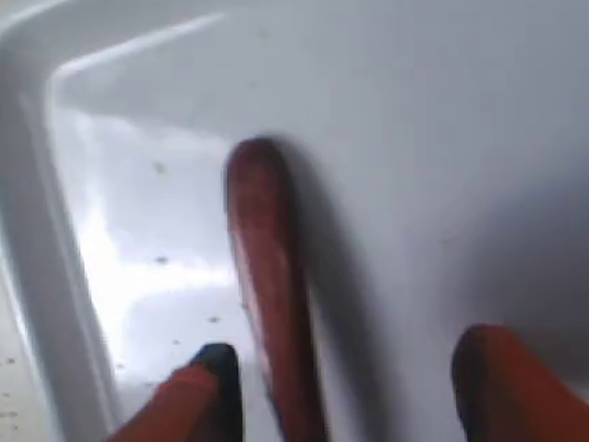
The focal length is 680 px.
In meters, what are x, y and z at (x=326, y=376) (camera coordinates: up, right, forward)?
(-0.035, 0.007, 0.157)

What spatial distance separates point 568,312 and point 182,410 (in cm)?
7.4

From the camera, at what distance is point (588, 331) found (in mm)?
125

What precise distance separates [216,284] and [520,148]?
3.11 inches

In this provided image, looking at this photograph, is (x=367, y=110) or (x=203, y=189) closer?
(x=367, y=110)

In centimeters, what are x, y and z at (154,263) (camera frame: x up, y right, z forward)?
(-1.1, -3.5, 17.4)

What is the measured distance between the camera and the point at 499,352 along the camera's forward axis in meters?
0.105

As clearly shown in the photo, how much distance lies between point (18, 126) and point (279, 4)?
8.2 centimetres

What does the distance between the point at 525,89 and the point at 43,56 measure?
0.118m

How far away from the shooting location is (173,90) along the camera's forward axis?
0.520ft

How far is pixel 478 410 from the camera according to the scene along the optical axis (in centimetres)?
10.1

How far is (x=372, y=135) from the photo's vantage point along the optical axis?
0.449 ft

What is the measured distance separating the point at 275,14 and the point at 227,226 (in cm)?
4.9

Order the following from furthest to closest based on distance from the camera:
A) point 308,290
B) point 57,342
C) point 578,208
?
1. point 57,342
2. point 308,290
3. point 578,208

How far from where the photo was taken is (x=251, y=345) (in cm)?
16.5

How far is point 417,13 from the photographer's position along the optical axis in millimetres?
126

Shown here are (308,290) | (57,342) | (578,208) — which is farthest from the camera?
(57,342)

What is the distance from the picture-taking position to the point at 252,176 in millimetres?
143

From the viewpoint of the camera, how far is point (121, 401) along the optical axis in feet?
0.629

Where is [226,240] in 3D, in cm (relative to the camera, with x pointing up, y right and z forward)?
(-0.4, -1.6, 16.1)

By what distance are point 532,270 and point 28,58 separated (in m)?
0.131

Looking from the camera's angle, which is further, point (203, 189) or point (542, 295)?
point (203, 189)
